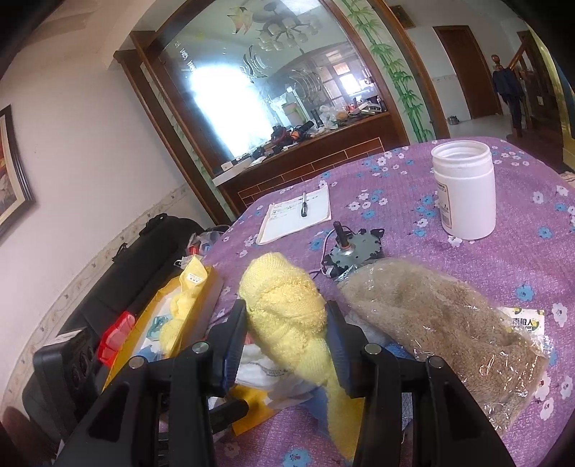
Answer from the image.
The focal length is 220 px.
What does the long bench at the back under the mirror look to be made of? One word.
Wood
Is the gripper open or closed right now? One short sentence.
The gripper is partly open, with its fingers around a yellow fluffy item.
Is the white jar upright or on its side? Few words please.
Standing upright
Let me know the depth of the white jar at (464, 190).
About 17.8 cm
